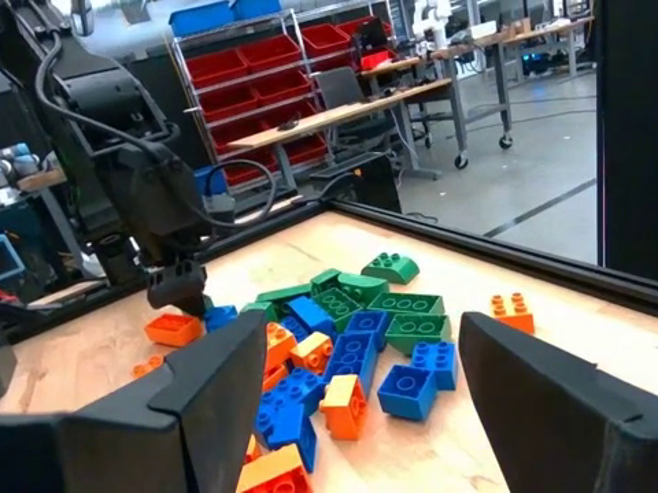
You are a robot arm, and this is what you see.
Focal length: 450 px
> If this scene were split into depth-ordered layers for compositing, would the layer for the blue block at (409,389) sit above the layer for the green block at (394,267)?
yes
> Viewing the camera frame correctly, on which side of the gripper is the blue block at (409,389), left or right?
right
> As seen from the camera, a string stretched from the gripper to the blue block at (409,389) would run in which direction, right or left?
right
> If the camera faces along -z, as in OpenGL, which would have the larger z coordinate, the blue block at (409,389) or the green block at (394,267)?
the blue block
